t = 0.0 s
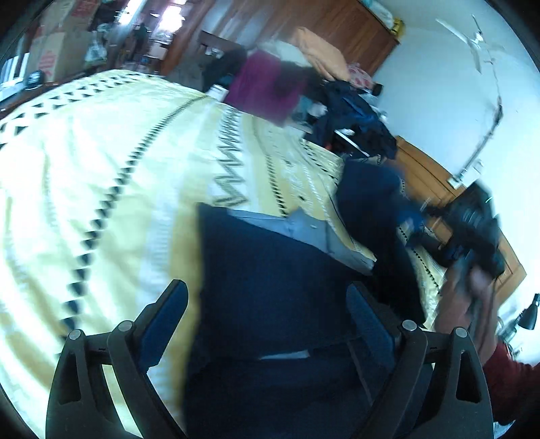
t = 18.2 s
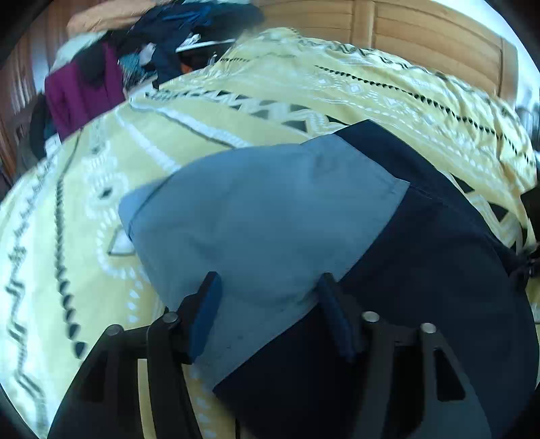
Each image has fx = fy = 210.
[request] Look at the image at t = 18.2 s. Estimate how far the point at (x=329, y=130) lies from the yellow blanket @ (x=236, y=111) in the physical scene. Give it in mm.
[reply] 132 mm
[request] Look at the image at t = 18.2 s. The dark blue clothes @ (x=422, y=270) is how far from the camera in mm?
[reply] 123 mm
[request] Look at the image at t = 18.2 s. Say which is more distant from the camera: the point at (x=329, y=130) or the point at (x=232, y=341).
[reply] the point at (x=329, y=130)
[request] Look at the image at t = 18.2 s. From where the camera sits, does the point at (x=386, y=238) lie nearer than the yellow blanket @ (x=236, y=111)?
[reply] yes
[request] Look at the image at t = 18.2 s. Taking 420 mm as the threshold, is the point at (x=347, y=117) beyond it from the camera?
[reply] no
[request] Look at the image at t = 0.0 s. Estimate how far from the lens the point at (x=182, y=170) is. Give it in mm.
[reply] 364 mm
